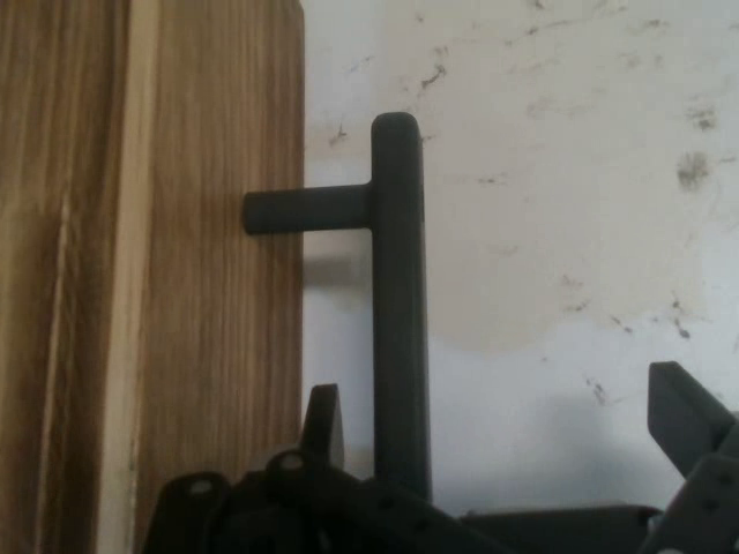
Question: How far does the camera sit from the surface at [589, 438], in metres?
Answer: 0.242 metres

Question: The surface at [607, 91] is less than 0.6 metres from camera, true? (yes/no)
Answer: yes

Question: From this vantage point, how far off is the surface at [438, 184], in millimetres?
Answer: 273 millimetres

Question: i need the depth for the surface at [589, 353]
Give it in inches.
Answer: 9.7 inches

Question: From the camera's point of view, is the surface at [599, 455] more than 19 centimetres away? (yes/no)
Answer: yes

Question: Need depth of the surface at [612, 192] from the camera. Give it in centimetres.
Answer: 25.6 centimetres

